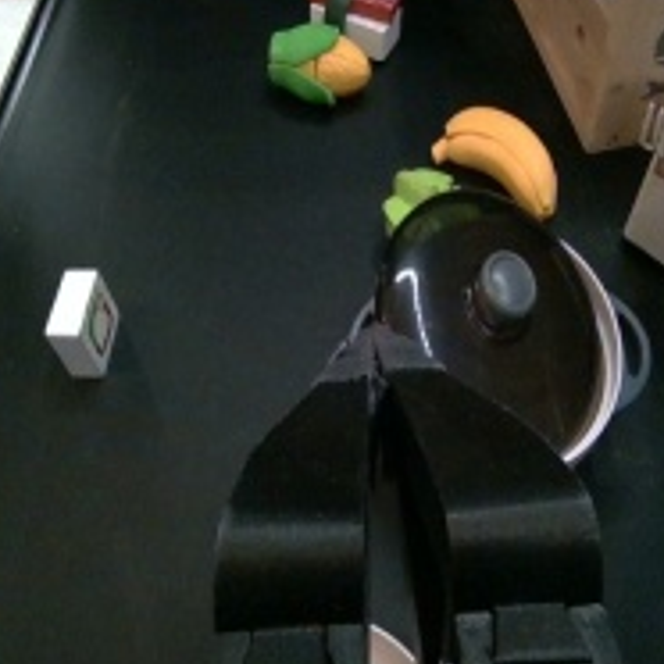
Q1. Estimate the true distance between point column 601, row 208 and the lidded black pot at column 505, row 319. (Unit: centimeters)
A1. 18.0

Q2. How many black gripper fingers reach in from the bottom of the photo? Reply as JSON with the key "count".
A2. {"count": 2}

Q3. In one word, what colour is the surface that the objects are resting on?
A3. Black

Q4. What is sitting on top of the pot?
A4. A dark lid with a knob

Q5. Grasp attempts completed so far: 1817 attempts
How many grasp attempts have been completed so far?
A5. So far, 1817 grasp attempts have been completed.

